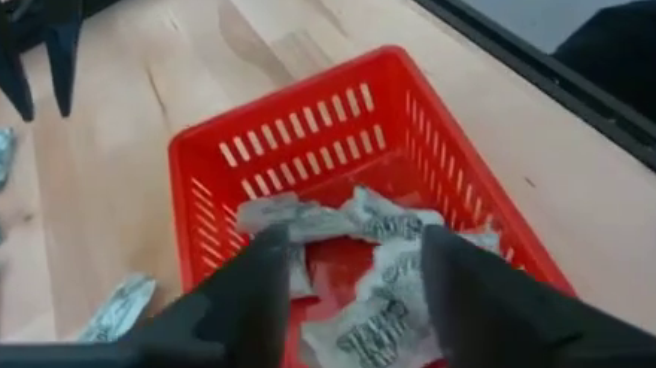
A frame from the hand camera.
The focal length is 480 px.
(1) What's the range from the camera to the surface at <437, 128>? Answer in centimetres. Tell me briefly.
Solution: Approximately 18.9 cm.
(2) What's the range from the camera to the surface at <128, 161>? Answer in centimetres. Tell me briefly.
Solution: Approximately 29.9 cm.
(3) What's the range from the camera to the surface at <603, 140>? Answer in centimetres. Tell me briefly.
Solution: Approximately 22.4 cm.
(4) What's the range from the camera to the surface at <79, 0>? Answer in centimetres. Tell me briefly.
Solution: Approximately 22.9 cm.
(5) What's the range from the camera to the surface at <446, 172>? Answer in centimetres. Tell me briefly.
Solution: Approximately 19.3 cm.
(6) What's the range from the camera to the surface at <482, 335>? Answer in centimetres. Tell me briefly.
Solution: Approximately 7.7 cm.
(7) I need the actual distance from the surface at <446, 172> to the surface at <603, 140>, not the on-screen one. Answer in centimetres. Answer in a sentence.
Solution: My estimate is 8.7 cm.
